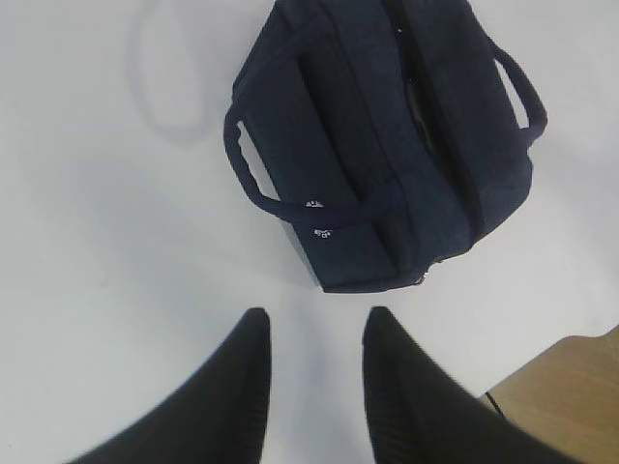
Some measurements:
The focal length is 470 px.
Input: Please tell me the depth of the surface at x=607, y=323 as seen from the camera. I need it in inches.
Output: 23.0
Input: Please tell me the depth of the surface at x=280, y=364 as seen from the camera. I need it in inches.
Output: 18.7
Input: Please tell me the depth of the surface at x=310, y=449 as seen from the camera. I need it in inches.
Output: 18.6
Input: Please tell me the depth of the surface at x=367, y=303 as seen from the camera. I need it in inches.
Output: 20.0
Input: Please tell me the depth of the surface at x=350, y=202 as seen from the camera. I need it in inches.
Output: 15.8
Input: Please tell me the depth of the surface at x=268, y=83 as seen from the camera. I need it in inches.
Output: 16.0
